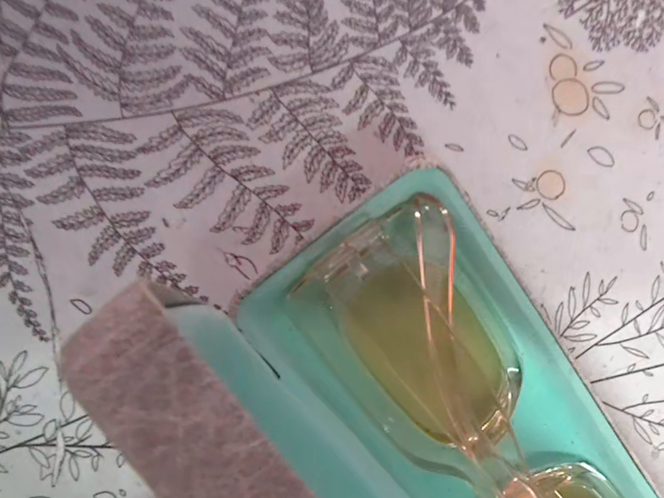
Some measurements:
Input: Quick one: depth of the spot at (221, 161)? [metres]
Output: That's 0.187 m.
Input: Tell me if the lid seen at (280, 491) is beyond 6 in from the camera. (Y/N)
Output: N.
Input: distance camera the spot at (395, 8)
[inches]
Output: It's about 7.3 in away.
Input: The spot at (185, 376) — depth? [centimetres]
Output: Its depth is about 10.2 cm.
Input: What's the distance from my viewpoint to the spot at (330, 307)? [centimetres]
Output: Looks like 17.2 cm.
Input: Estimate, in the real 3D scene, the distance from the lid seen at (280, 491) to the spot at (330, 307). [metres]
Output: Roughly 0.076 m in a straight line.
